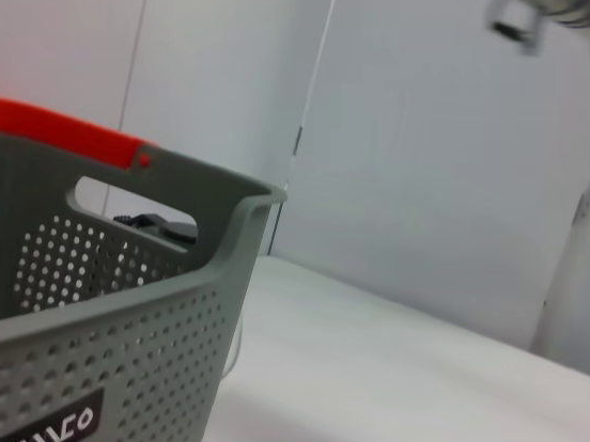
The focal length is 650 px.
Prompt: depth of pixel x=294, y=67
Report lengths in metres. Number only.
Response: 0.890

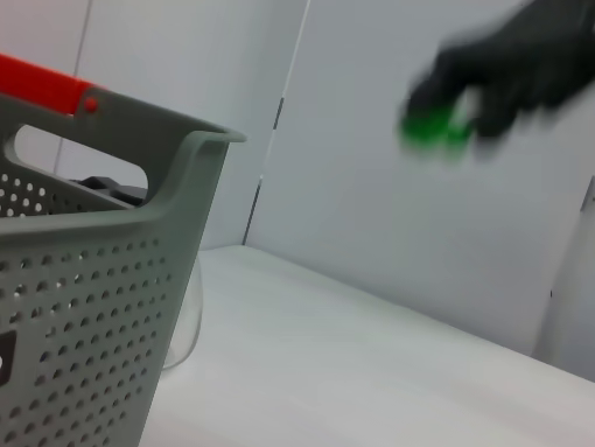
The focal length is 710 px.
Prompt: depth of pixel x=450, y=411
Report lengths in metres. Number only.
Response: 0.614

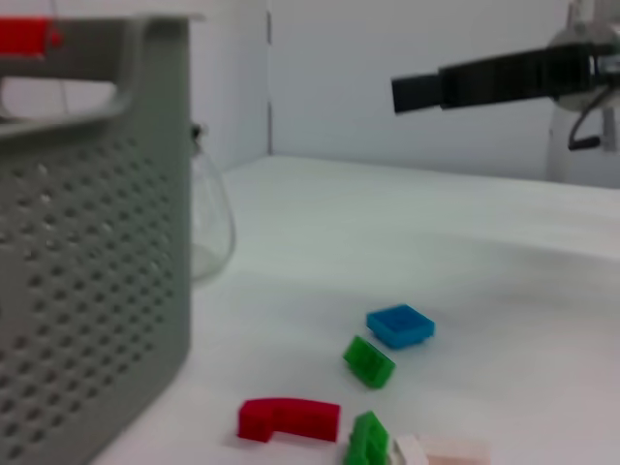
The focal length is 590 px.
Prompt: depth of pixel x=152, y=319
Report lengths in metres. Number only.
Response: 0.290

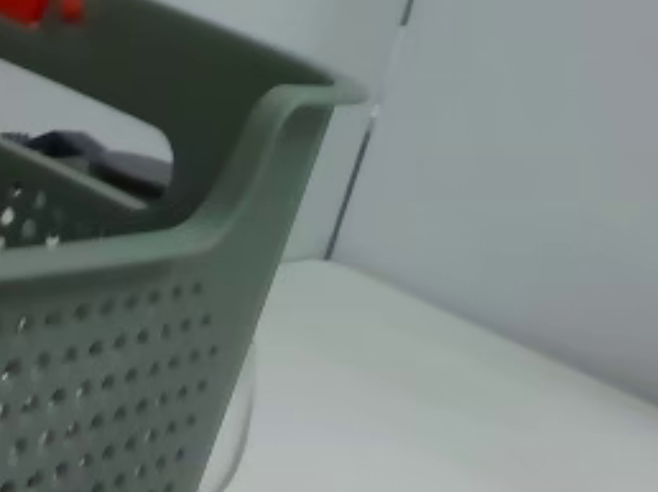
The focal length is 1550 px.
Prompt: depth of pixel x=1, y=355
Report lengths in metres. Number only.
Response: 0.319

